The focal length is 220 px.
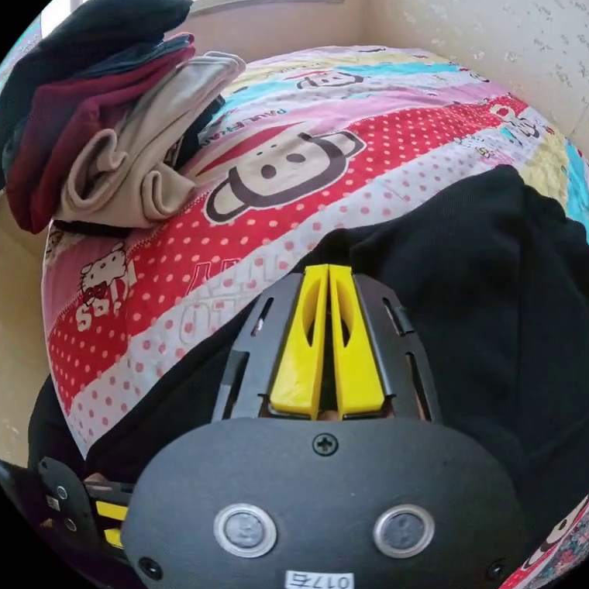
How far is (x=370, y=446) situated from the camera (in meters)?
0.04

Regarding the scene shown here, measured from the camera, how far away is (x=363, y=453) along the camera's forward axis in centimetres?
4.3

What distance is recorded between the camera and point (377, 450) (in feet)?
0.14

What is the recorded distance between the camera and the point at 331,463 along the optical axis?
0.04 metres

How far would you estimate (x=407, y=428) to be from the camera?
0.150 ft

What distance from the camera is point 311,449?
0.150 ft

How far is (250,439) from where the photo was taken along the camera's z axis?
0.05 meters
